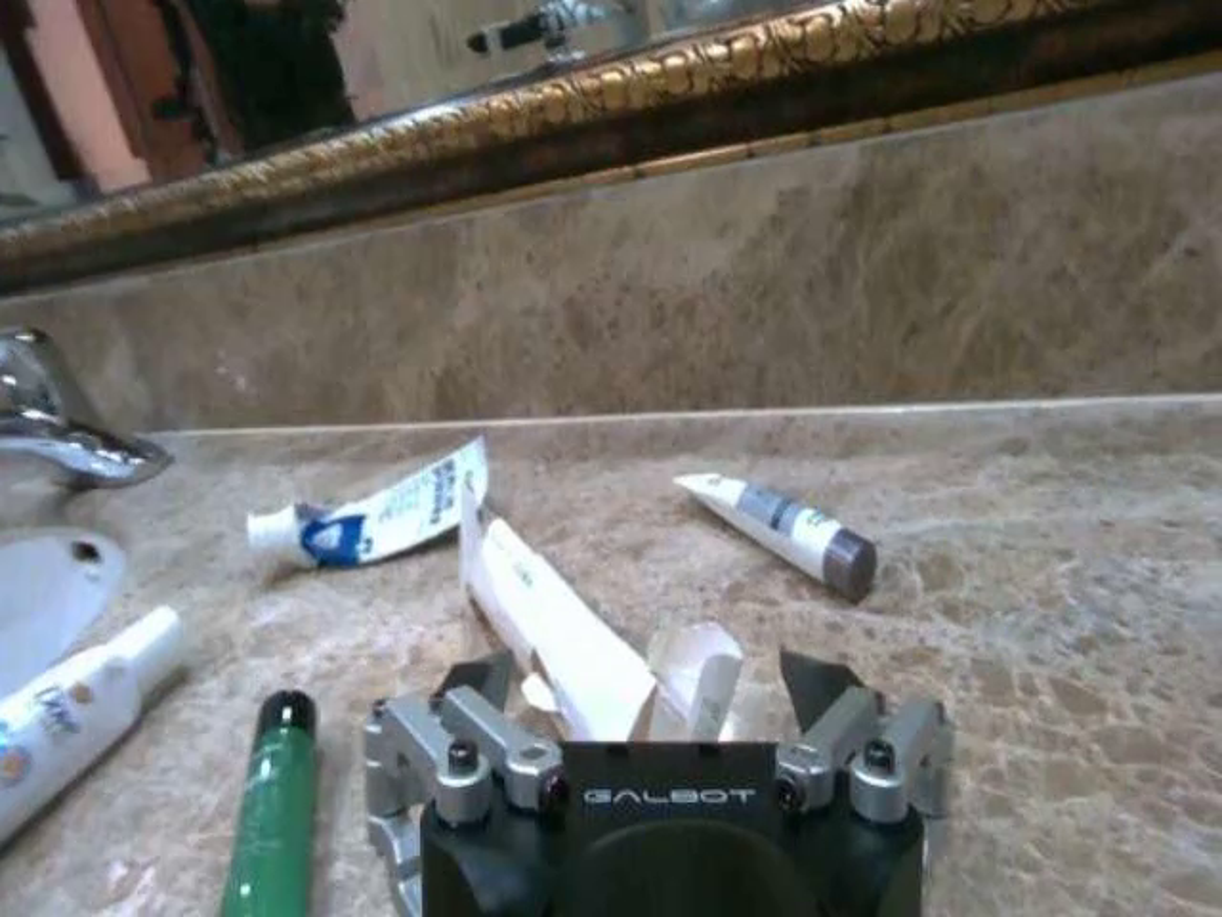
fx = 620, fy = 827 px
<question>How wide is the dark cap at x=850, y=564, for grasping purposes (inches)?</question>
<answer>0.9 in or so.</answer>
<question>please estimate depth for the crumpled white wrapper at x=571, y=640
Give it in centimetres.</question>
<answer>Roughly 24.5 cm from the viewpoint.</answer>
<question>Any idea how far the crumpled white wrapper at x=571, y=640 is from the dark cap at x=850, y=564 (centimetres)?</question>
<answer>Close to 12.5 cm.</answer>
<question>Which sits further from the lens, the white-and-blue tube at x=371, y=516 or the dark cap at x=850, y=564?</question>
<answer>The white-and-blue tube is more distant.</answer>
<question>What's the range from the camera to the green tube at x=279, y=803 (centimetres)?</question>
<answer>Close to 23.2 cm.</answer>
